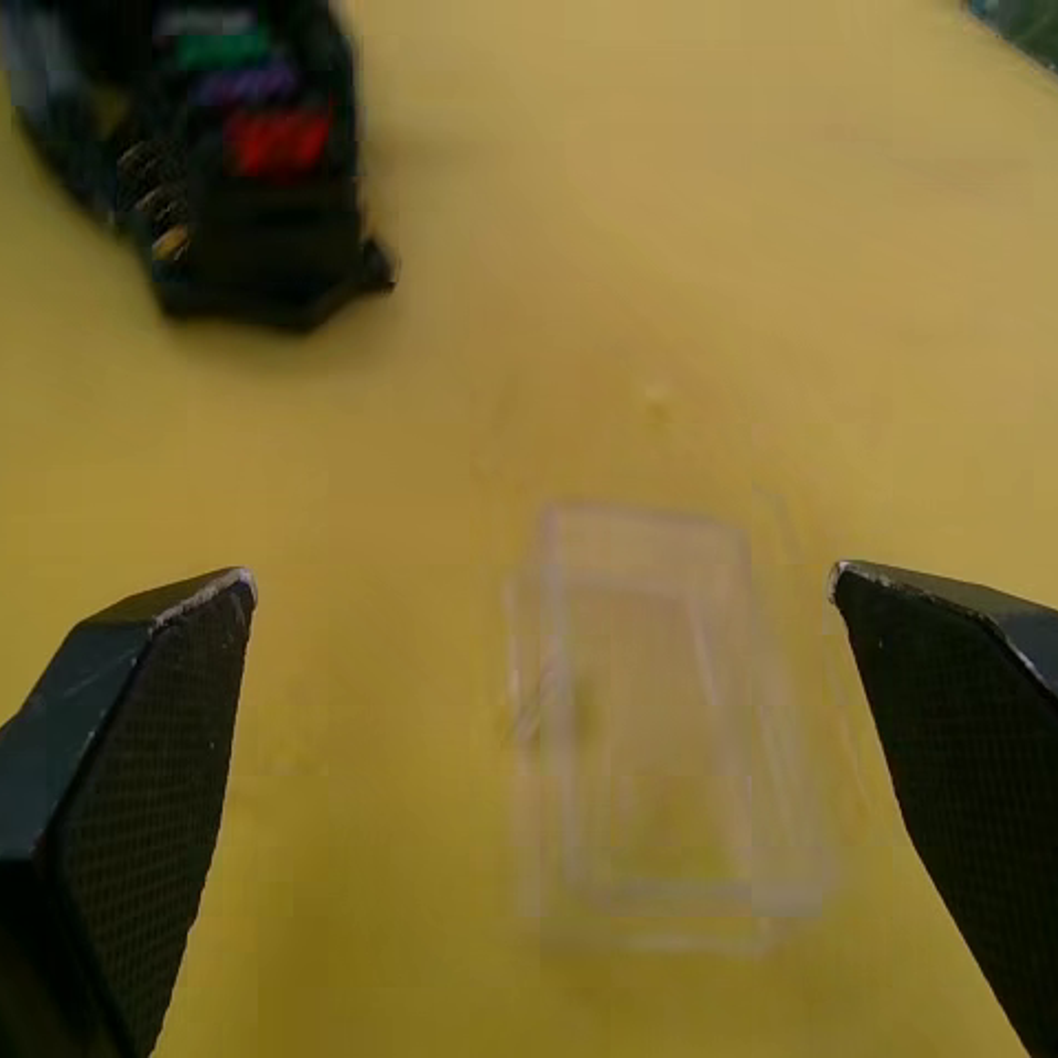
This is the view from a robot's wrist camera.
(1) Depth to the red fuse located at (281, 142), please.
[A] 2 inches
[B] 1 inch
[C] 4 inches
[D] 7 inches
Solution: D
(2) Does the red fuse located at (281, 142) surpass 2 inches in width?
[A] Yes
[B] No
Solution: B
